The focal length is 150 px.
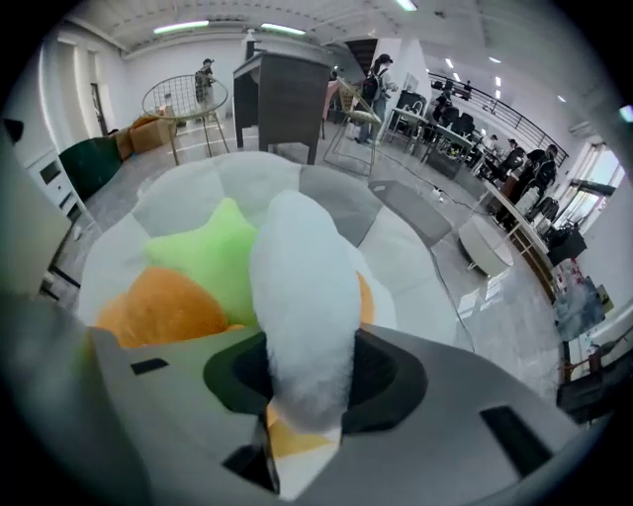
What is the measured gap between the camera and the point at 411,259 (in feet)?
1.131

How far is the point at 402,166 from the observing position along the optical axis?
5.473 ft

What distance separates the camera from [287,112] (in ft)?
2.405

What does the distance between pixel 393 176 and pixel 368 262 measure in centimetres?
137.2

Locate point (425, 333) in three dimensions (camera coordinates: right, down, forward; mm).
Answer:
(226, 182, 246)

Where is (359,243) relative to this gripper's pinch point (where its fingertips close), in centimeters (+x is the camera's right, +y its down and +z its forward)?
(12.3, -6.3, 30.0)

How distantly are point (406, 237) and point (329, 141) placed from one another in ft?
6.518

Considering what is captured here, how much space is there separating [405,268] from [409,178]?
1585 mm

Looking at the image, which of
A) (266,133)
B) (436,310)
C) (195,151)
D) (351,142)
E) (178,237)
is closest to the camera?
(178,237)

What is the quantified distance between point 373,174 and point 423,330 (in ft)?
4.380

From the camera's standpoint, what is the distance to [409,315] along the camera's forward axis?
0.271m

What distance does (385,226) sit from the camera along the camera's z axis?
404 millimetres

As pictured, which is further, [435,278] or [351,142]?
[351,142]

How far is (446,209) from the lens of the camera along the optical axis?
1148 mm

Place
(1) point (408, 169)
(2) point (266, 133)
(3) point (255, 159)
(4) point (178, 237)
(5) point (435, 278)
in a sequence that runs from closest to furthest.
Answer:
1. (4) point (178, 237)
2. (5) point (435, 278)
3. (3) point (255, 159)
4. (2) point (266, 133)
5. (1) point (408, 169)

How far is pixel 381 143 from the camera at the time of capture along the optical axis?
7.994 feet

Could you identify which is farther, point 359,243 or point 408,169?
point 408,169

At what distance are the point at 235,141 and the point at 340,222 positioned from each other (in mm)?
1844

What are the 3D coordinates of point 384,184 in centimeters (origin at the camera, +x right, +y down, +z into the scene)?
(30.9, -29.2, 63.2)

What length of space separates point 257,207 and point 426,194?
1577 mm

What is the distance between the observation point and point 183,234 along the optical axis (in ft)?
0.724

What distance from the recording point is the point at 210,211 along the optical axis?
315 millimetres

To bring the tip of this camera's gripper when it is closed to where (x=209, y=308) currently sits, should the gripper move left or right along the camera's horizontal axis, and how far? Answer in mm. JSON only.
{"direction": "left", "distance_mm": 118}

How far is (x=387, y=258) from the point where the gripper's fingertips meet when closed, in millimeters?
308

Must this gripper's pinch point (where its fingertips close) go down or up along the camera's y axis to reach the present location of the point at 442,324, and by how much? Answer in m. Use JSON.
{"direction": "down", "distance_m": 0.123}

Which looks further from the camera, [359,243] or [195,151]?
[195,151]

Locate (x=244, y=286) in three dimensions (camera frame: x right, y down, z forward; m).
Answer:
(-0.104, 0.056, 0.197)
